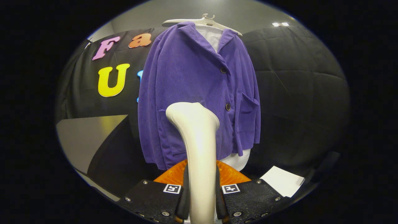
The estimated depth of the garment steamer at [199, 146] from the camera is 11.5 cm.
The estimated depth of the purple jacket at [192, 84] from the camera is 25.1 cm.
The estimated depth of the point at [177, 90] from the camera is 23.9 cm.
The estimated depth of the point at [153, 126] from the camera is 23.4 cm.
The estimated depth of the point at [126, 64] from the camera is 55.1 cm.
